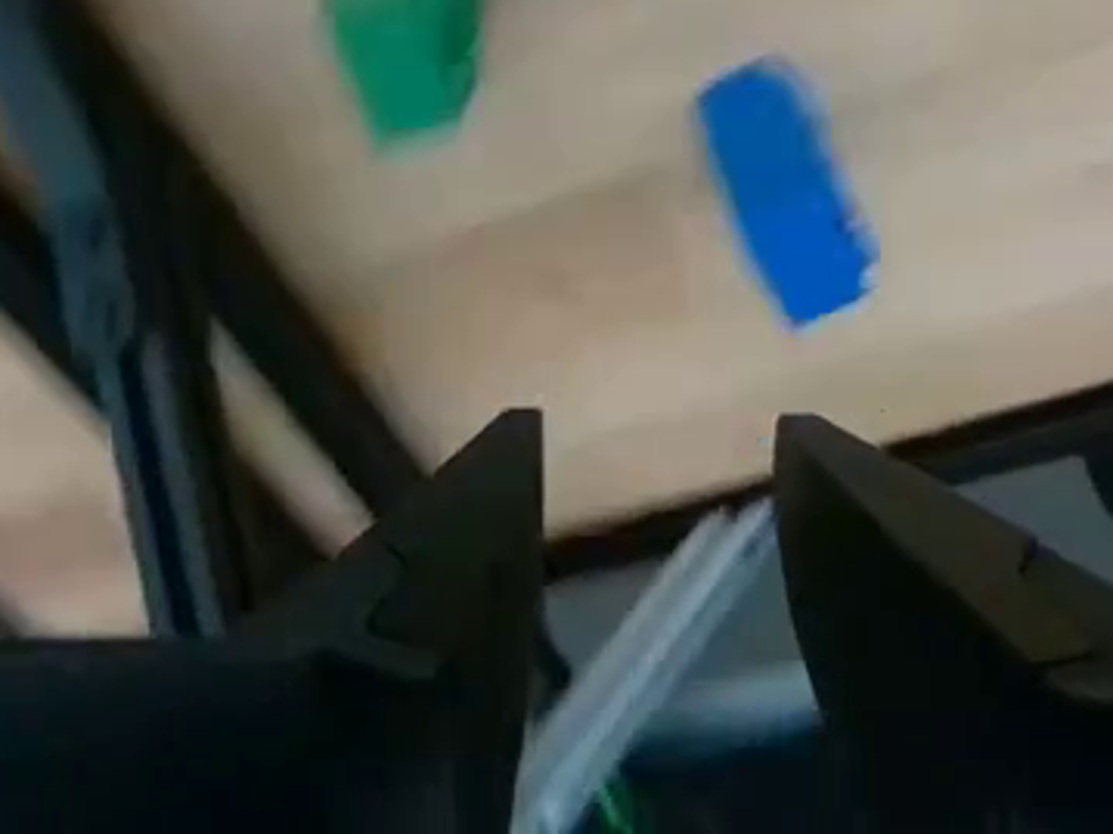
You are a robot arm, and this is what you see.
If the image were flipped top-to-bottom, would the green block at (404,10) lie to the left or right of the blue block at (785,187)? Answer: left
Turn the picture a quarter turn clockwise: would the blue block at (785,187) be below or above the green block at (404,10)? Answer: below
